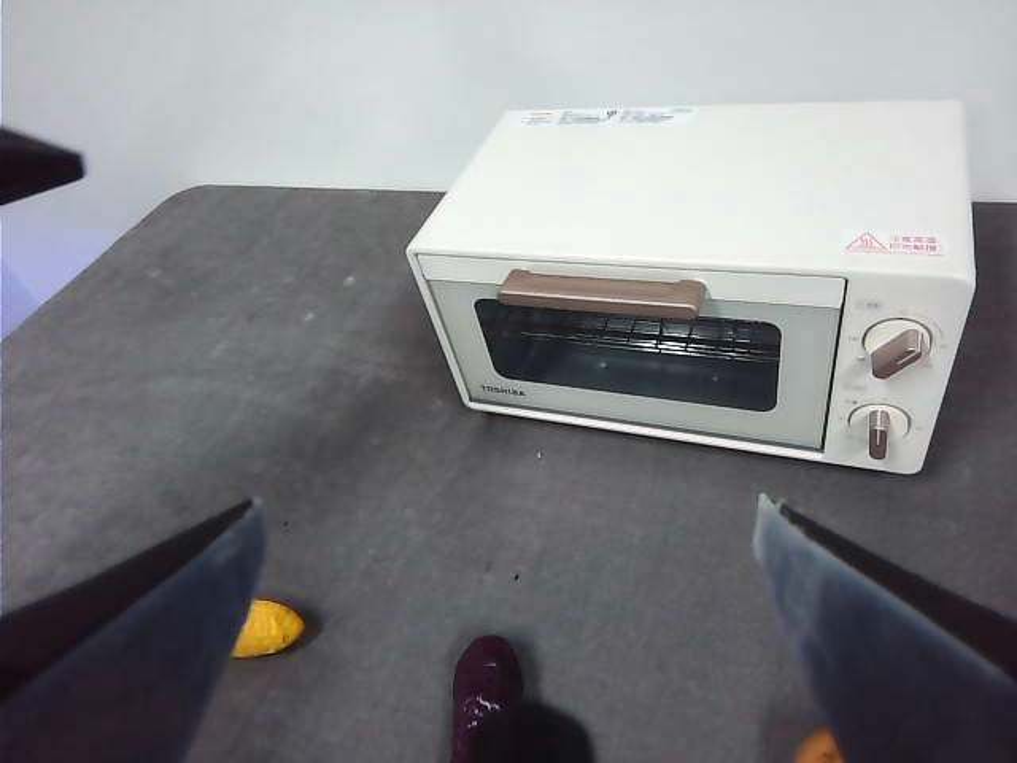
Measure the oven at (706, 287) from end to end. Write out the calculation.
Physical size ≈ 35.3 cm
Endpoints: (418, 287), (973, 287)
Size in the image = 973 − 418 = 555 px
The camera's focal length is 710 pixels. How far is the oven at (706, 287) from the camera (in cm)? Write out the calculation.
Depth = focal length × physical size / size in the image = 710 × 35.3 / 555 = 45.2 cm
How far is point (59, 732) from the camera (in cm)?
7.8
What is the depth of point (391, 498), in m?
0.613
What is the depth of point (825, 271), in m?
0.415
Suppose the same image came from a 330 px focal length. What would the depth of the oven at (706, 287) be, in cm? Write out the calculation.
Depth = focal length × physical size / size in the image = 330 × 35.3 / 555 = 21.0 cm
